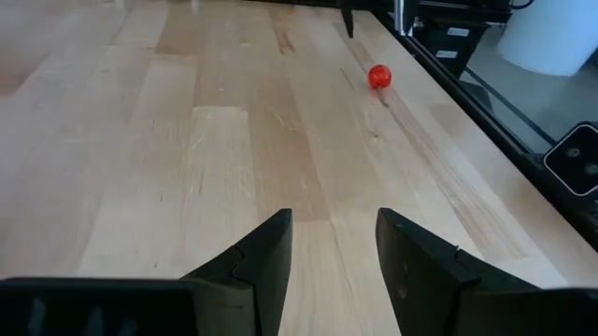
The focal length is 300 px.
Question: Where does the cherry seen at x=379, y=77 sit laterally compared with the fingertips, in centimeters? Tell me briefly.
Answer: 7.4cm right, more or less.

Question: remaining end effector advance to the cherry seen at x=379, y=77, in centimeters? Tell me briefly.
Answer: Around 24.7cm forward.

Question: wrist camera: gripper needs up or down to point at the cherry seen at x=379, y=77? Tell me briefly.
Answer: In the picture, up.

